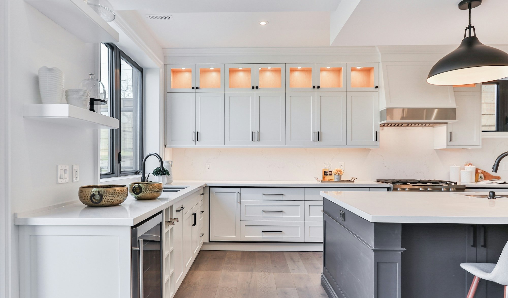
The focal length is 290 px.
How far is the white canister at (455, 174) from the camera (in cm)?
391.8
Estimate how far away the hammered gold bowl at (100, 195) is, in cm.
168.2
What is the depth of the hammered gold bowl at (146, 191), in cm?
203.3
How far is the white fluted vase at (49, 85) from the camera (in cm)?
153.1
